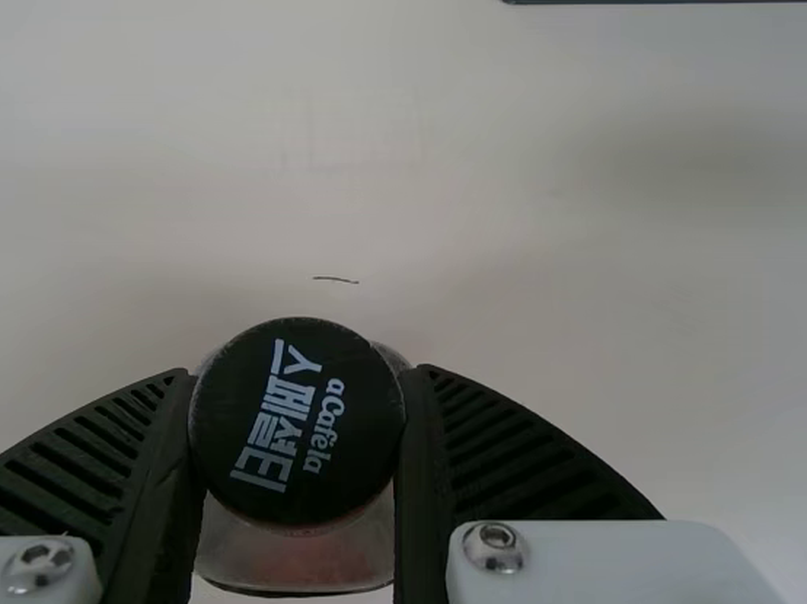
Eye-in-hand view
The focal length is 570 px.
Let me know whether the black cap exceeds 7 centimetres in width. No
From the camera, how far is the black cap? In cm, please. About 10.6 centimetres
